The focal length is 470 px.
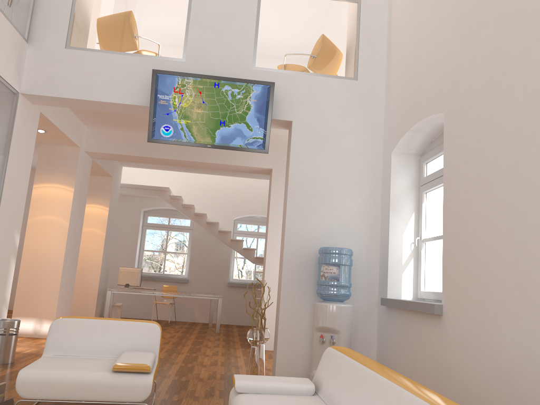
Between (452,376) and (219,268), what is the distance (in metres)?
8.46

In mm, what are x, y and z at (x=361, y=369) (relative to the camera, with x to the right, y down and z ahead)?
(505, 921, 2580)

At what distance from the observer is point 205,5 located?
18.8ft

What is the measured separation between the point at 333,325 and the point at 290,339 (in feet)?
2.05

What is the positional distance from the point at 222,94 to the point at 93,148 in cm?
344

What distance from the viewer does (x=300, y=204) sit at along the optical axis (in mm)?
5433

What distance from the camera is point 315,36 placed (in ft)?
19.1

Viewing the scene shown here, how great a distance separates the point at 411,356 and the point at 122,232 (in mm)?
8720

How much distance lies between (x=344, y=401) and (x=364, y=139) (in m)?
3.63

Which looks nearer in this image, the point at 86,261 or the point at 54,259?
the point at 54,259

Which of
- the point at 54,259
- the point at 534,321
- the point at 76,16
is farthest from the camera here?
the point at 54,259

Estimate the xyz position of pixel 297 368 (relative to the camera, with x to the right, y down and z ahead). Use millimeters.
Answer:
(298, 1826, 5134)

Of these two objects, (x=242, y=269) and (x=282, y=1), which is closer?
(x=282, y=1)

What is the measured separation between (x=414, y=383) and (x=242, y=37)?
466cm

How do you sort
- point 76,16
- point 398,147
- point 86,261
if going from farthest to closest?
point 86,261, point 76,16, point 398,147

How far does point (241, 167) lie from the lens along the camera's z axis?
807 centimetres

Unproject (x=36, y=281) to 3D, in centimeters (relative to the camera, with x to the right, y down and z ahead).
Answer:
(-357, 122, 716)

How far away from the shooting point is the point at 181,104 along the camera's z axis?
17.4 feet

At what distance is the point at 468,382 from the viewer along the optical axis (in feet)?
10.7

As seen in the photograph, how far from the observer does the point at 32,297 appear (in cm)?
712

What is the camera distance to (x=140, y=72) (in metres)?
5.52

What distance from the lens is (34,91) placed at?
211 inches
